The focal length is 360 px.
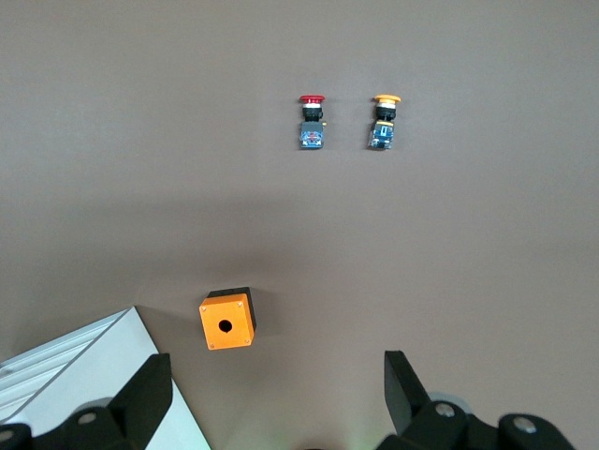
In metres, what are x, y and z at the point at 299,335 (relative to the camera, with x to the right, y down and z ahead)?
(-0.005, 0.194, 0.646)

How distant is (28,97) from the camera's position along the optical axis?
573mm

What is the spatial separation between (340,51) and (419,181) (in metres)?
0.237

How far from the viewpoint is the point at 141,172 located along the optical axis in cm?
59.3

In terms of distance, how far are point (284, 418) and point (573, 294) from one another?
0.559 meters

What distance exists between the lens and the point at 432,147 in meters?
0.571

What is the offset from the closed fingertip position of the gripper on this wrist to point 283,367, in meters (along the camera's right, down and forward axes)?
(-0.023, 0.197, 0.497)

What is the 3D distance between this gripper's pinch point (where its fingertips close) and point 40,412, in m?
0.377

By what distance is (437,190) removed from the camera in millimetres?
585

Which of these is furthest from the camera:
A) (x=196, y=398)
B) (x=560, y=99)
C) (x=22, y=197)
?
(x=196, y=398)

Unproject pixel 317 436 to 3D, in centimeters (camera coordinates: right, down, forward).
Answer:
(3.1, 40.3, 69.1)

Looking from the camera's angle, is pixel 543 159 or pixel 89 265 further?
pixel 89 265

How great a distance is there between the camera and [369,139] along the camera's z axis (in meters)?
0.571

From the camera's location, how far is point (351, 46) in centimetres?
54.4

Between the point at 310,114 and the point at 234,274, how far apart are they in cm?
29.2

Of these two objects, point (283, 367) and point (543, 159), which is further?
point (283, 367)

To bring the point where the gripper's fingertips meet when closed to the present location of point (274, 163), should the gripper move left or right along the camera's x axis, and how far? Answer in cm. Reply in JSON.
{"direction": "left", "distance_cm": 3.3}

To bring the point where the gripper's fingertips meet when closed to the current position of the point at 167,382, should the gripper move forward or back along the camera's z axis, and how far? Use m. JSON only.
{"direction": "back", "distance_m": 0.019}

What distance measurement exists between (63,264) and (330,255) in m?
0.469

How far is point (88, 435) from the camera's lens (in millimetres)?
96

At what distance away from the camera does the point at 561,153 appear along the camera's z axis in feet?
1.857

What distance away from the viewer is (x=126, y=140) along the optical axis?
0.583 m

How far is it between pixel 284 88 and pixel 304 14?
11.0 centimetres

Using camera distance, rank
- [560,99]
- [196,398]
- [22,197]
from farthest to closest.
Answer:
[196,398]
[22,197]
[560,99]

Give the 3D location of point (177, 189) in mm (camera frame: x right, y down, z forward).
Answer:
(-205, -60, 598)

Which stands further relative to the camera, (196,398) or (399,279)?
(196,398)
